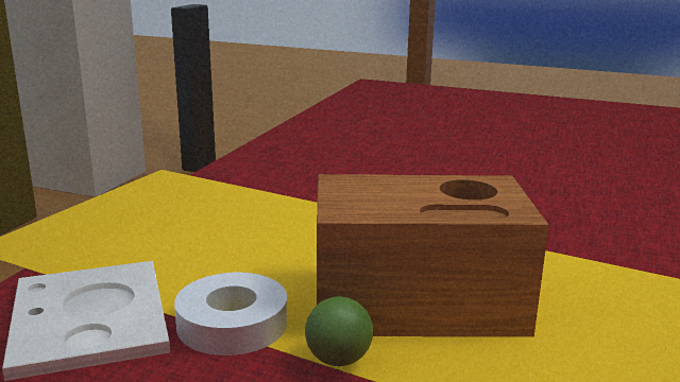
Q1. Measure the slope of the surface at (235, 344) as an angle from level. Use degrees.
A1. About 90 degrees.

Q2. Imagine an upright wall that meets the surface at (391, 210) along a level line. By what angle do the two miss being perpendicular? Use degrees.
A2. About 0 degrees.

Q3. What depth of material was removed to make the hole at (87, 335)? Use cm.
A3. About 0.4 centimeters.

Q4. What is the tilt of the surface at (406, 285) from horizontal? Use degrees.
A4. About 90 degrees.

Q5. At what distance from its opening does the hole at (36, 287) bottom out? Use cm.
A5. About 0.3 centimeters.

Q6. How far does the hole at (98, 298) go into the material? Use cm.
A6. About 0.5 centimeters.

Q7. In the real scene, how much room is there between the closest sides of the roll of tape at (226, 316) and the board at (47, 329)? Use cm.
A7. About 0.6 centimeters.

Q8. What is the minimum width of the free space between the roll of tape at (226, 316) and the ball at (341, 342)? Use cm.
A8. About 2.4 centimeters.

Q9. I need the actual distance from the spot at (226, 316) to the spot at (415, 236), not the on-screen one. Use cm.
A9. About 12.4 centimeters.

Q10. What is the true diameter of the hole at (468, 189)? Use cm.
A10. About 3.8 centimeters.

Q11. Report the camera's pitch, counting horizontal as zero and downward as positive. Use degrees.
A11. About 21 degrees.

